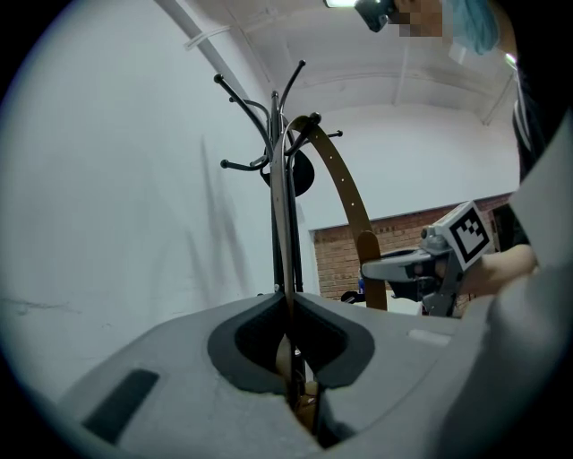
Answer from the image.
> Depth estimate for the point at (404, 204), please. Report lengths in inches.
43.3 inches
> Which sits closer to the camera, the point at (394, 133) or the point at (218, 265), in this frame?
the point at (218, 265)
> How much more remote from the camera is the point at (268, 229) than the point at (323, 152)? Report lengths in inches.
25.4 inches
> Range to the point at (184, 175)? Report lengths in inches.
13.1 inches
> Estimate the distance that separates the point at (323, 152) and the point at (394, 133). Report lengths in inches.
78.6 inches
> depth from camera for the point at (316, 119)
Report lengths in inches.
6.9 inches
